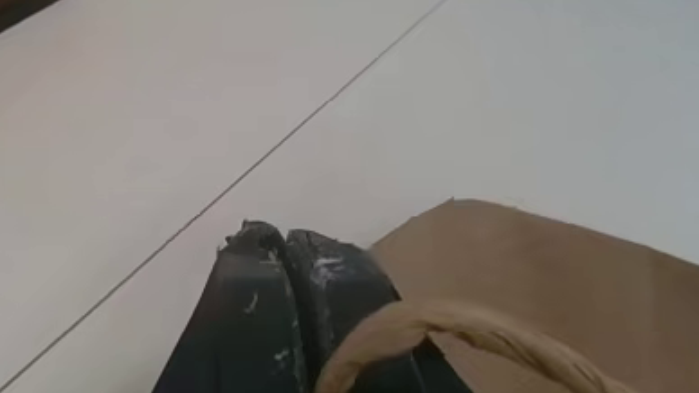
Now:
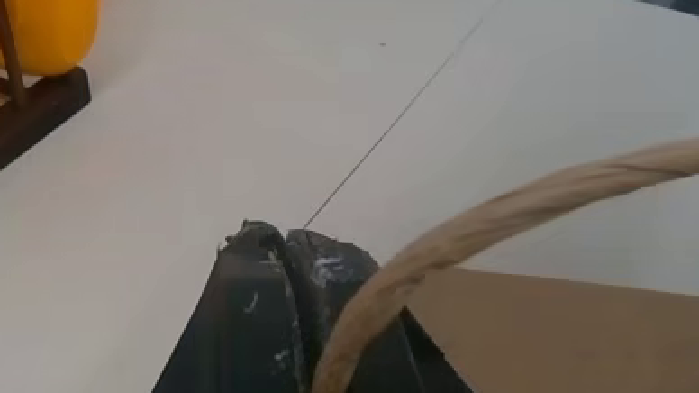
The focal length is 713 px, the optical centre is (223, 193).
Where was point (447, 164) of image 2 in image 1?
[429, 104]
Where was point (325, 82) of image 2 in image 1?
[315, 6]
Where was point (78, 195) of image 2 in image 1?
[45, 87]
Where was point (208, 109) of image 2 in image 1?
[190, 17]
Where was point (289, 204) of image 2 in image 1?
[263, 123]
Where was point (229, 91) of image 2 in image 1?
[215, 2]
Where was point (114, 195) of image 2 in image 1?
[83, 92]
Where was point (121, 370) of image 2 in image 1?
[70, 267]
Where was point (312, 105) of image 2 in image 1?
[299, 28]
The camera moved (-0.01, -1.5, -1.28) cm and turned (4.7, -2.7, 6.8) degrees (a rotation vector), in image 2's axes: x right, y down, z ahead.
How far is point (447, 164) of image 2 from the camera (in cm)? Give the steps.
Same point in image 1: (429, 104)
Lens distortion: small
With the camera's turn undone = (429, 104) rotated by (-4.7, 2.7, -6.8) degrees = (455, 136)
Shift in y = 136 - 164 = -28 px
Pixels from centre = 136 - 193 = -57 px
Depth = (focal length × move down - pixels from centre × move ahead) / shift = (713 × (-1.5) - (-57) × (-1.28)) / (-28) = (-1069.5 - 72.96) / (-28) = -1142.46 / (-28) = 40.8 cm
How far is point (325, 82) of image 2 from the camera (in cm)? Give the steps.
Same point in image 1: (315, 6)
Lens distortion: small
With the camera's turn undone = (315, 6) rotated by (-4.7, 2.7, -6.8) degrees = (328, 55)
Shift in y = 55 - 82 = -27 px
Pixels from centre = 55 - 193 = -138 px
Depth = (focal length × move down - pixels from centre × move ahead) / shift = (713 × (-1.5) - (-138) × (-1.28)) / (-27) = (-1069.5 - 176.64) / (-27) = -1246.14 / (-27) = 46.2 cm
